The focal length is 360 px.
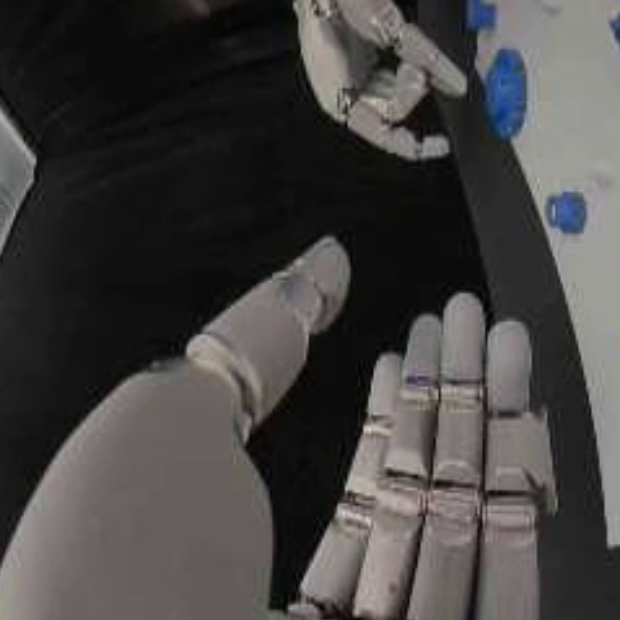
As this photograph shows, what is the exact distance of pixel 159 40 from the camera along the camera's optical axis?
134.1 cm

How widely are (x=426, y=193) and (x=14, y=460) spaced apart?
142.0cm

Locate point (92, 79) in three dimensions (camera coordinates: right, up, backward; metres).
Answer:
(-0.995, 0.950, -1.400)

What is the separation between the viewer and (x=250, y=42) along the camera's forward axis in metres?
1.418

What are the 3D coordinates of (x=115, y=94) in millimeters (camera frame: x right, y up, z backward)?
(-917, 905, -1499)

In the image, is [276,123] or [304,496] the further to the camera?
[276,123]

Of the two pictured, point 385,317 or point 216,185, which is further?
point 216,185

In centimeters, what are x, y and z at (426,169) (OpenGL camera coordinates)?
(33.8, 33.6, -99.3)

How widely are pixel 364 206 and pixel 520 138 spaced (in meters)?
0.713

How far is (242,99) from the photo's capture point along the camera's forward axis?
54.33 inches

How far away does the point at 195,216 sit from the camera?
1.098 m

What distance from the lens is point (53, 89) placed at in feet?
4.511

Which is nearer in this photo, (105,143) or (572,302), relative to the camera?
(572,302)

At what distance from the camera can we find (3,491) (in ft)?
2.542

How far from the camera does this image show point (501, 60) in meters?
0.247

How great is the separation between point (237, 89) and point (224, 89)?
0.072 metres

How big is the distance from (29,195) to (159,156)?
0.975m

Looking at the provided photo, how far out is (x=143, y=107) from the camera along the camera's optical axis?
1.590 metres

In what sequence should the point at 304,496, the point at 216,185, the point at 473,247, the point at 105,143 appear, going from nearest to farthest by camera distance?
1. the point at 304,496
2. the point at 473,247
3. the point at 216,185
4. the point at 105,143

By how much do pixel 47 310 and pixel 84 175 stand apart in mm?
654

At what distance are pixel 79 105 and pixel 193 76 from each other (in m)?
0.609

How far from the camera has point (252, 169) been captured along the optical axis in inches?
44.99

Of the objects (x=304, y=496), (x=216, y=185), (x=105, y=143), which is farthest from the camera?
(x=105, y=143)
